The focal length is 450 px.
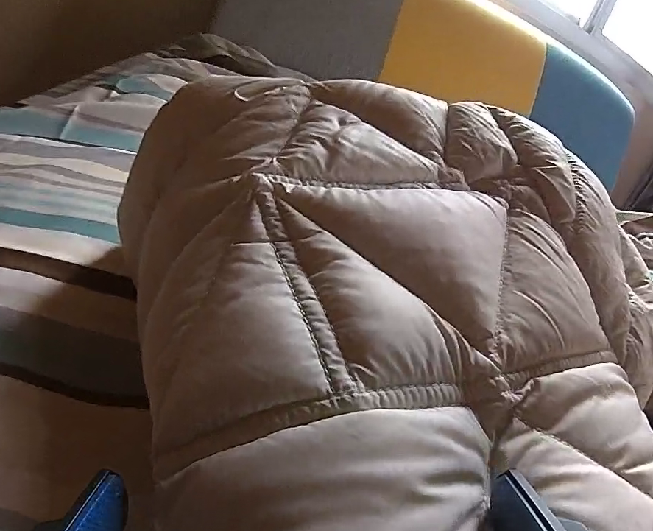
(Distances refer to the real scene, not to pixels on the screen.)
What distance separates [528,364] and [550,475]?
35 millimetres

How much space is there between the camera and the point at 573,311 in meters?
0.14

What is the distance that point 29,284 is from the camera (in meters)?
0.24

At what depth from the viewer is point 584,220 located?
0.556 feet

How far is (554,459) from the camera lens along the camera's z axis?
0.11 meters

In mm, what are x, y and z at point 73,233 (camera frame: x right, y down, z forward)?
(-177, -29, 287)

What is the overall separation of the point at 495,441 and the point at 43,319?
0.24m

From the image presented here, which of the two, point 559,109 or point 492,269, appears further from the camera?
point 559,109

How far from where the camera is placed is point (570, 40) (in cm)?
119.1

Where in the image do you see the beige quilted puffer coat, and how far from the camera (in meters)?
(369,330), 0.115 meters

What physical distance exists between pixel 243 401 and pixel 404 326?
4.7cm

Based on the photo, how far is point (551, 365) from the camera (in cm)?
13.0

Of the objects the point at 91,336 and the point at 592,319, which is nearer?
the point at 592,319

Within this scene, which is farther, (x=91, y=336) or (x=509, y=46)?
(x=509, y=46)

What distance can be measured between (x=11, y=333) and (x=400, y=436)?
0.22 m

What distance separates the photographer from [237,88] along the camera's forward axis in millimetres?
183

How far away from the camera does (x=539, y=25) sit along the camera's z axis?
1.17m

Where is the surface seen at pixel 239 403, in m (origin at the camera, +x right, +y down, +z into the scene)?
(-0.020, 0.032, 0.101)
